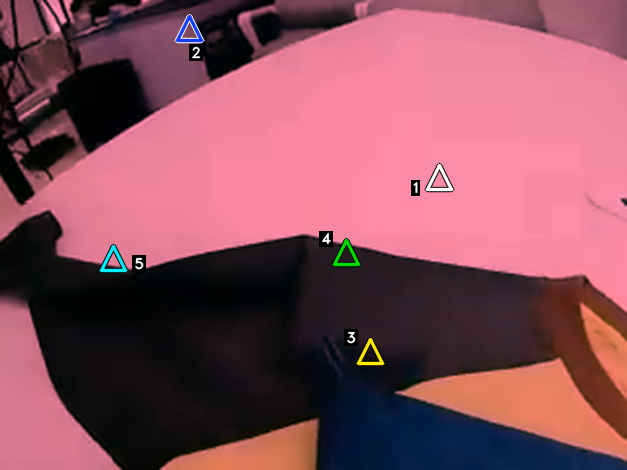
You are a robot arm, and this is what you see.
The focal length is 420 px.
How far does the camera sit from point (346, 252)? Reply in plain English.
206 millimetres or so.
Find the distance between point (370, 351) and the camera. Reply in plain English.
Point (370, 351) sits about 170 millimetres away.
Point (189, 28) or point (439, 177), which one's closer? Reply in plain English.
It looks like point (439, 177) is nearer.
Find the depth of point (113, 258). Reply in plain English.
Approximately 255 millimetres.
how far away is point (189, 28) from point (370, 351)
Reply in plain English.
Just about 1897 millimetres.
